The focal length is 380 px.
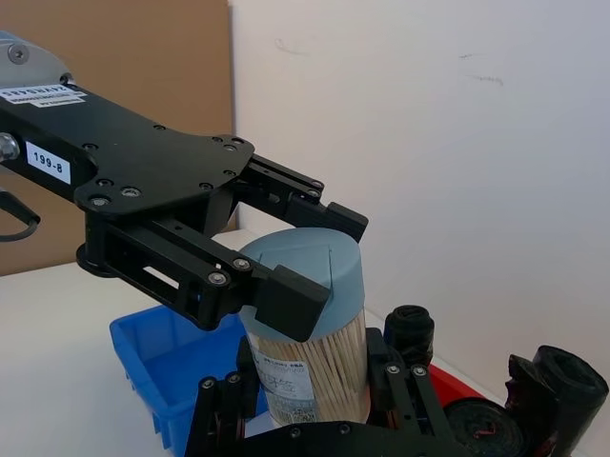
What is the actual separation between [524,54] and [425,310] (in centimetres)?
25.8

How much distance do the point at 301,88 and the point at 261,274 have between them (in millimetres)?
580

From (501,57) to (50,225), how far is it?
2.556 ft

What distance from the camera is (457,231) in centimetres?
44.3

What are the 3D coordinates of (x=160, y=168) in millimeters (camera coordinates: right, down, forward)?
(-52, -22, 137)

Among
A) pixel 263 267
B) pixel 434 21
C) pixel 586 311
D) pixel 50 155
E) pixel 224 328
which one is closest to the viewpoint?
pixel 263 267

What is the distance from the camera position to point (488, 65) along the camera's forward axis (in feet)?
1.239

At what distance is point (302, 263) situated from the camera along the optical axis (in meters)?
0.126

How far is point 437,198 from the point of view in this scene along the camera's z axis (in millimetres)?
459

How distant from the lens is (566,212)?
344mm

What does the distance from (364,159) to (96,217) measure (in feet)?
1.547

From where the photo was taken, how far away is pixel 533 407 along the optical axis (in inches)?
9.93

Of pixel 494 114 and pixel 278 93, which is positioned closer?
pixel 494 114

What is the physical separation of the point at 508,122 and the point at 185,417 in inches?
16.40

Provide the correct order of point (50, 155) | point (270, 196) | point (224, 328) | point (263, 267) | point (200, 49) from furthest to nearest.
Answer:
1. point (200, 49)
2. point (224, 328)
3. point (270, 196)
4. point (50, 155)
5. point (263, 267)

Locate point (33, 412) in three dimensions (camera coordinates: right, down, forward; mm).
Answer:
(-302, 206, 417)

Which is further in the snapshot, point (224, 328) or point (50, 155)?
point (224, 328)

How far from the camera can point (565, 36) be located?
320mm

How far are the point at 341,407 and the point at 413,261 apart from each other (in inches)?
15.54

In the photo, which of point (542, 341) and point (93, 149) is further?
point (542, 341)

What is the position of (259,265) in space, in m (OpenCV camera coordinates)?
(-0.014, 0.011, 0.116)

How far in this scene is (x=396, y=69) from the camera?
0.471 metres

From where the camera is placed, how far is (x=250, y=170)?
0.171m
